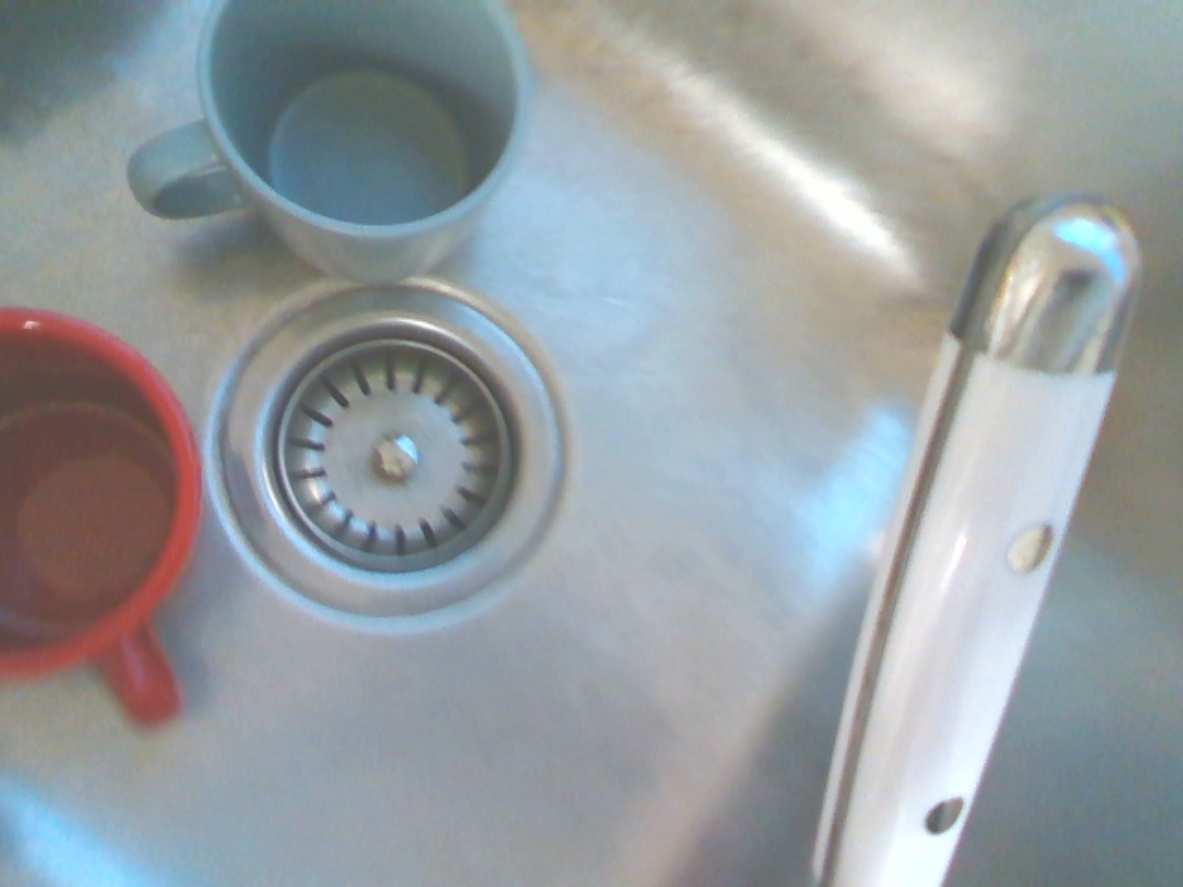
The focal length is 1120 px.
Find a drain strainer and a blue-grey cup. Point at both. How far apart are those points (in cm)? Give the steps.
Drain strainer: pixel (392, 442), depth: about 39.5 cm
Blue-grey cup: pixel (363, 121), depth: about 38.5 cm
Difference across the image: about 11.0 cm
Depth difference = 39.5 - 38.5 = 1.0 cm
Total distance = sqrt(difference across the image^2 + depth difference^2) = sqrt(11.0^2 + 1.0^2) = 11.0 cm
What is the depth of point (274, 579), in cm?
37.2
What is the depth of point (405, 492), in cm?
39.4
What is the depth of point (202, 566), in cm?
37.0
